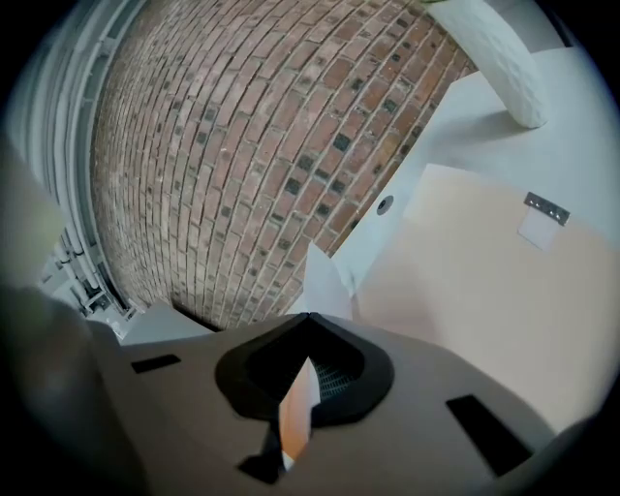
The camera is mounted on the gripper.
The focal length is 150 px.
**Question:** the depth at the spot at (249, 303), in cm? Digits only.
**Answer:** 69.0

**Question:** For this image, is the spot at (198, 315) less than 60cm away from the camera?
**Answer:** No.

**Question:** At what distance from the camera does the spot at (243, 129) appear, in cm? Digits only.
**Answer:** 34.4

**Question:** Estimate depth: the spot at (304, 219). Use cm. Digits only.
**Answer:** 46.9

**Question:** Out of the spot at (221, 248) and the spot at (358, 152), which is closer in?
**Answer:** spot at (358, 152)

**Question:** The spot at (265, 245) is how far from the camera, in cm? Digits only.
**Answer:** 52.3

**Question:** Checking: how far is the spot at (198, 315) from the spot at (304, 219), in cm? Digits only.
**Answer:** 102.6

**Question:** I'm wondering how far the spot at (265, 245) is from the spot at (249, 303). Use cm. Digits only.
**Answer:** 37.4

